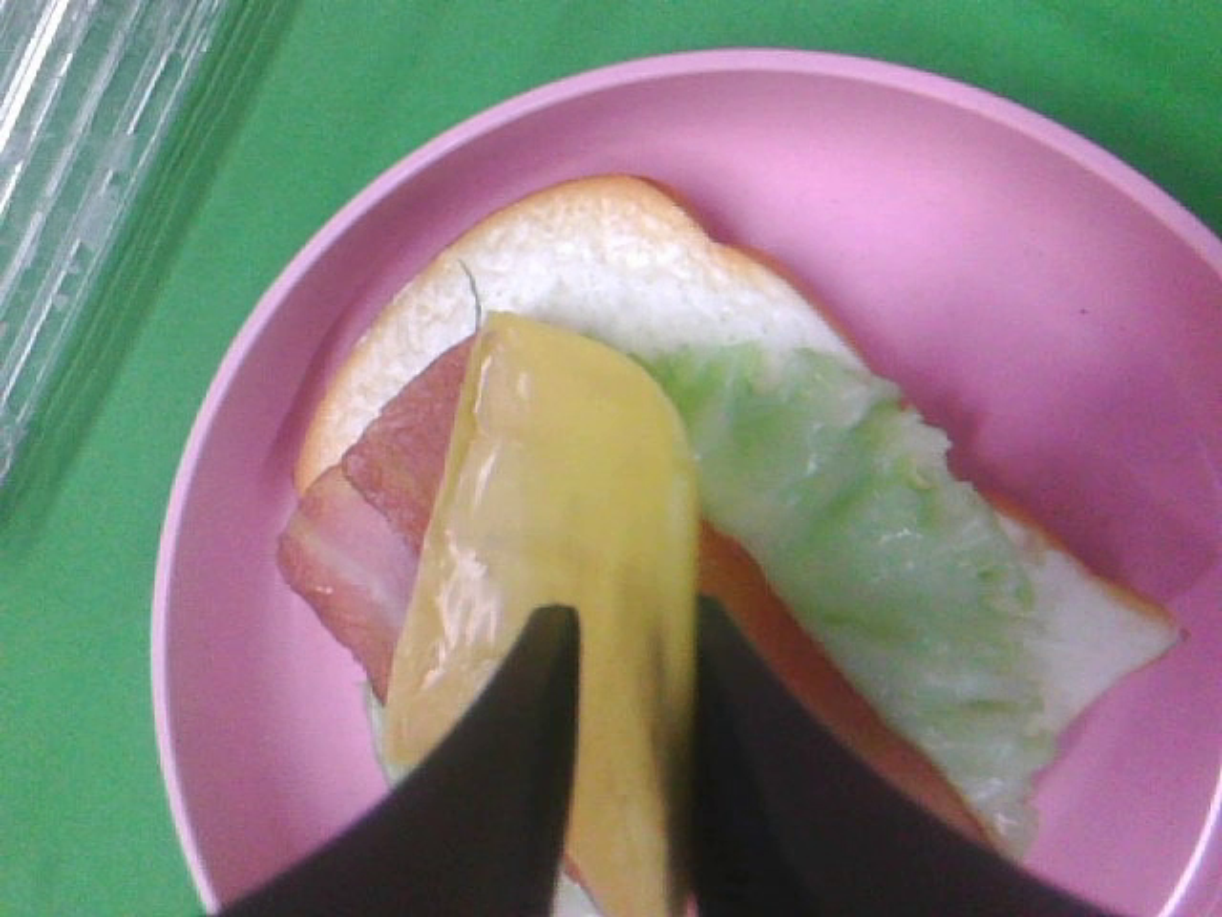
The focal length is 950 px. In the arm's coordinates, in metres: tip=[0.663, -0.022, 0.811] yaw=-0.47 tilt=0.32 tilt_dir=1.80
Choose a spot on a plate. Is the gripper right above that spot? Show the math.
Plate: at (1007, 272)
Where the gripper would land: (613, 673)
Offset right in the picture ≈ 0.058 m
Offset up in the picture ≈ 0.052 m
Picture right, in the arm's axes = (cos(yaw), sin(yaw)) = (cos(-0.47), sin(-0.47)) = (0.892, -0.453)
Picture up, in the arm's axes = (-sin(yaw), cos(yaw)) = (0.453, 0.892)
Move = offset right · picture right + offset up · picture up = 0.058 · (0.892, -0.453) + 0.052 · (0.453, 0.892) = (0.075, 0.020) m
Goal = tip + move = (0.663, -0.022) + (0.075, 0.020) = (0.738, -0.002) m
Length of the move = √(0.075² + 0.020²) = 0.078 m
Lined up (within 0.02 m)? 0.078 ≥ 0.02, so no
